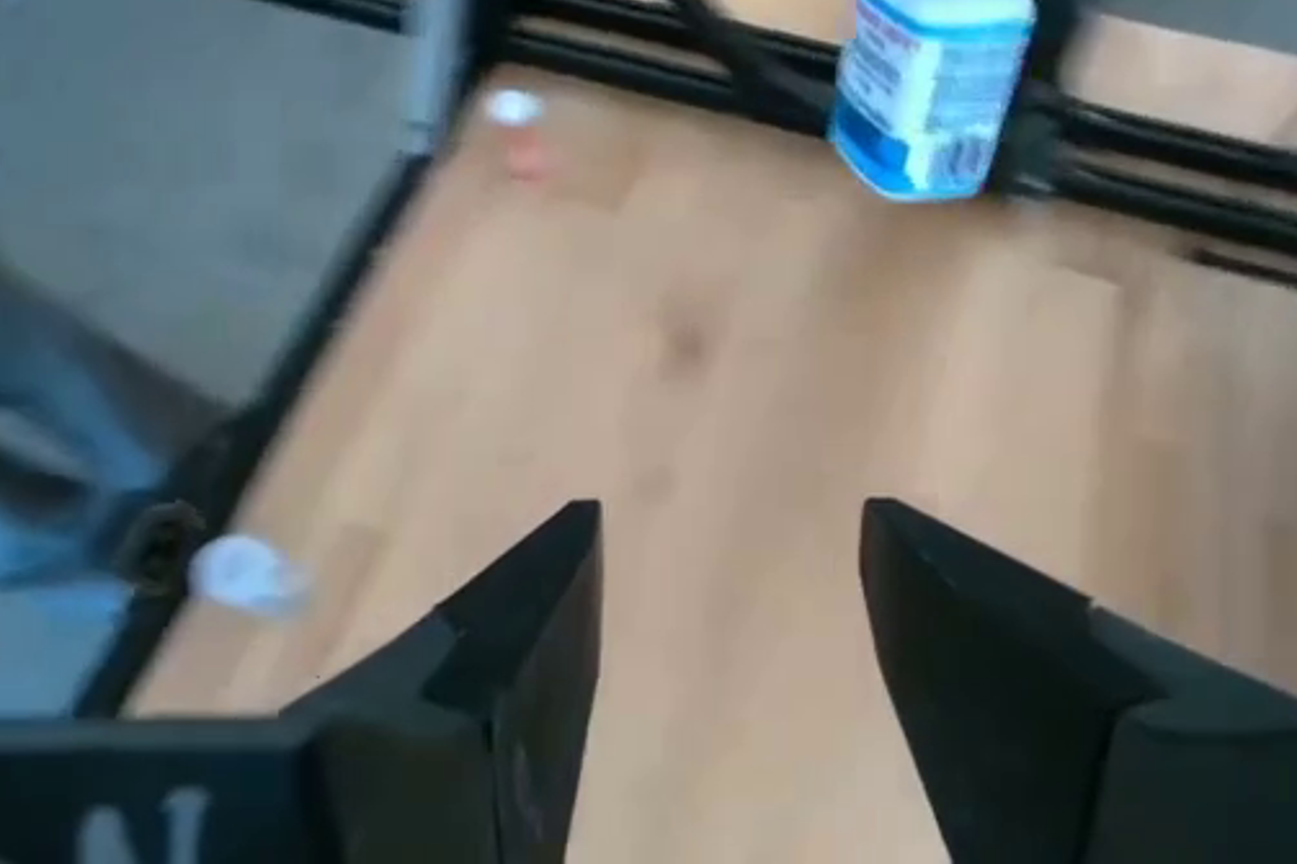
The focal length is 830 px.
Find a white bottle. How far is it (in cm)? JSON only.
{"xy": [945, 3], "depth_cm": 22.5}
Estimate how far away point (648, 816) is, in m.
0.418
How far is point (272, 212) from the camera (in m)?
1.601
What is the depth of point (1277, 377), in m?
0.517
